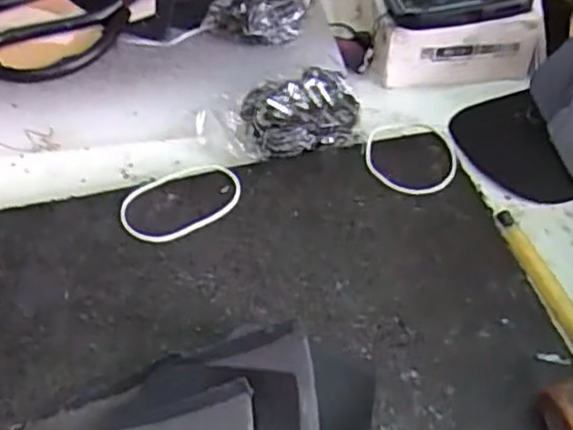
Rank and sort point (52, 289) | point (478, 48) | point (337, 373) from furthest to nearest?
point (478, 48), point (52, 289), point (337, 373)

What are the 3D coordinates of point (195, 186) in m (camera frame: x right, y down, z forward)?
(-0.049, -0.016, 0.375)

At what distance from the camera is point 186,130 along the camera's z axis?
1.371 feet

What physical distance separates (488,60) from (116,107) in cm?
23.6

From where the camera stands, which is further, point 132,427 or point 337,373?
point 337,373

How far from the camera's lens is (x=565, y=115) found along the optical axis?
0.391 meters

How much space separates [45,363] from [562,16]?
393mm

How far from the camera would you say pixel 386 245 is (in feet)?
1.116

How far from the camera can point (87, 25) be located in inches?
18.06

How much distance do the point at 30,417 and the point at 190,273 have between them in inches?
3.72

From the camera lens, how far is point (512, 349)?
0.301 metres

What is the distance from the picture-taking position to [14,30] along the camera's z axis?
1.459 feet

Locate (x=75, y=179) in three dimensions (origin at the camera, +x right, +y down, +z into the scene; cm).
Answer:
(-12.4, -2.0, 40.2)

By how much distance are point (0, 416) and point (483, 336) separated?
207 mm

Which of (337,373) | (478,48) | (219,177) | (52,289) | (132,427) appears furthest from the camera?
(478,48)

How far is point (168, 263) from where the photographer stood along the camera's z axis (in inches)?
13.15

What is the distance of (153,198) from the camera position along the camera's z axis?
0.367 m

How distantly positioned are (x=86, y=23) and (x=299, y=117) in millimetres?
174

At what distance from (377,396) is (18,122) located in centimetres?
26.7

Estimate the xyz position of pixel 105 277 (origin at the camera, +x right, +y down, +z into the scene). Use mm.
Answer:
(-87, 30, 329)

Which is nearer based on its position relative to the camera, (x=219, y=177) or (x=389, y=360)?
(x=389, y=360)

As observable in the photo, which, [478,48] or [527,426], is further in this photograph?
[478,48]

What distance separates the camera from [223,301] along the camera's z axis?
12.64 inches
